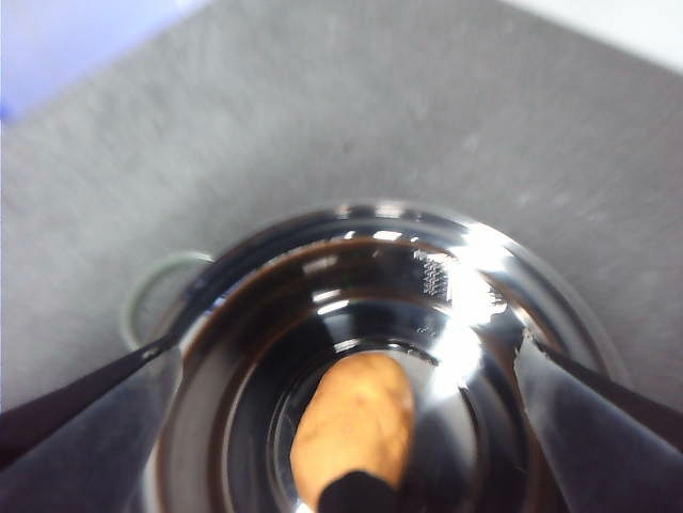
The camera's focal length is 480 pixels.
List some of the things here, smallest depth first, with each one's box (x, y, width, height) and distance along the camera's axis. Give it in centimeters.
orange potato: [290, 353, 124, 158], 24.8 cm
shiny metal bowl: [144, 202, 482, 311], 28.1 cm

